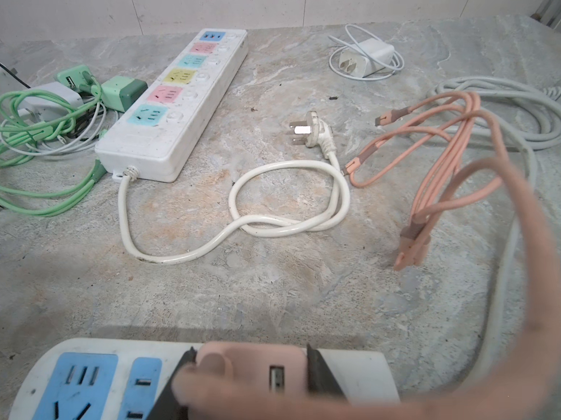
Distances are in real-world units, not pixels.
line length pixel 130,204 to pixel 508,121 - 42.2 centimeters
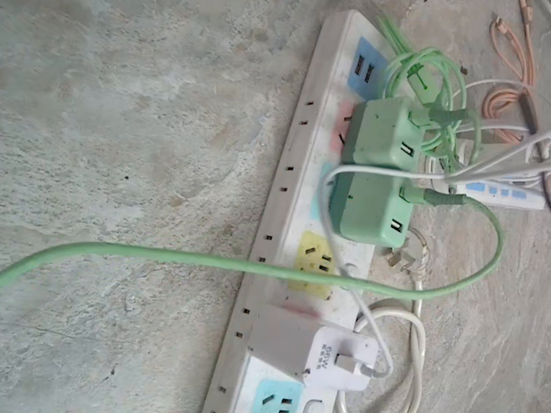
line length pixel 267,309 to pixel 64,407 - 10.0 centimeters
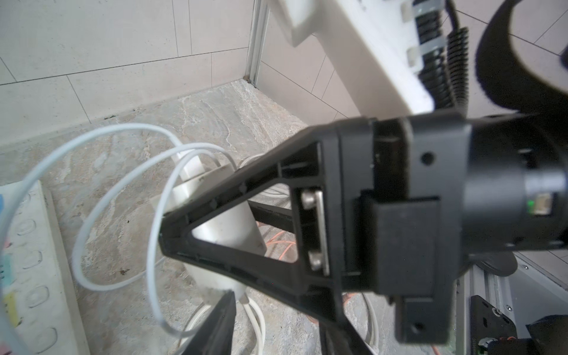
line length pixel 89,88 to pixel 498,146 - 54.8 centimeters
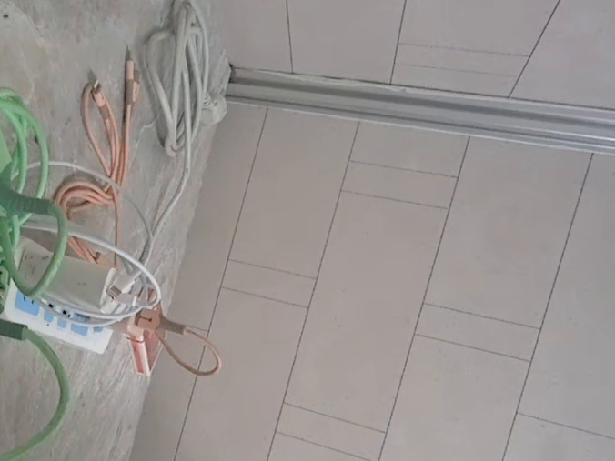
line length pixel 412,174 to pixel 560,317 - 24.0 centimeters
